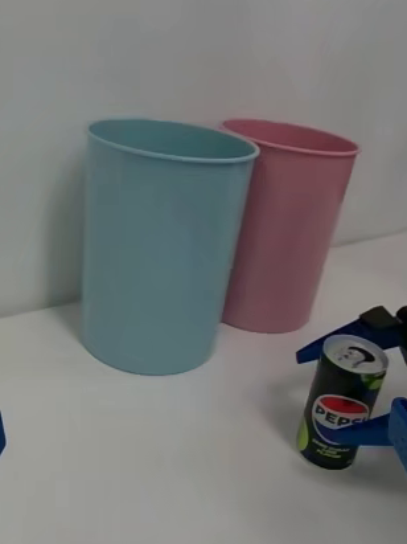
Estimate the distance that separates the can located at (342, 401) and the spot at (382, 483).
8.3 centimeters.

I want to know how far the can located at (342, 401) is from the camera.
39.3 centimeters.

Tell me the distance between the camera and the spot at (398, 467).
43.4 centimeters.

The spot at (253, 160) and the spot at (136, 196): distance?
10.8 centimeters.

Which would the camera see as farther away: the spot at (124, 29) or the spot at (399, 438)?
The spot at (124, 29).

